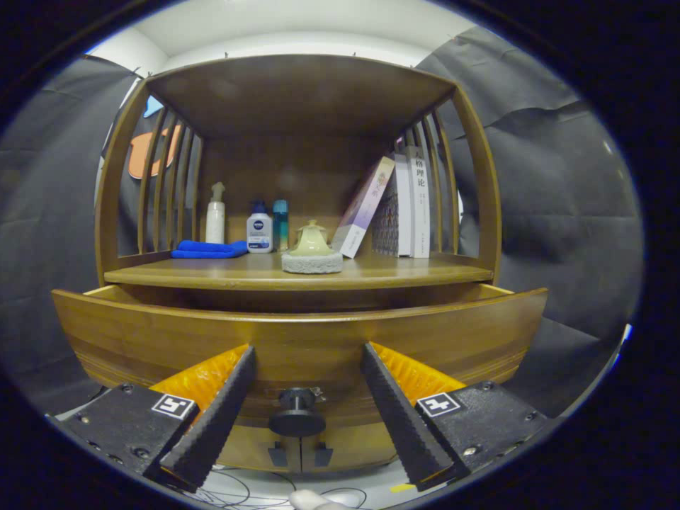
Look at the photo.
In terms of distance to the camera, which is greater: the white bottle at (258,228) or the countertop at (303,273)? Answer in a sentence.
The white bottle is farther.
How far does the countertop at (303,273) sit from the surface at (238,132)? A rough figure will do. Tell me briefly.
50 cm or so.
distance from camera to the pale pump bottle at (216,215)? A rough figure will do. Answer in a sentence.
I'd estimate 46 cm.
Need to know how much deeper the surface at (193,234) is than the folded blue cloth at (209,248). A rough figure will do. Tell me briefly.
9 cm behind.
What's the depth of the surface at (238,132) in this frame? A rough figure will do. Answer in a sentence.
It's about 47 cm away.
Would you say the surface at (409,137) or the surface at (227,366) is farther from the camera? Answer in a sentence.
The surface at (409,137), it's more distant.
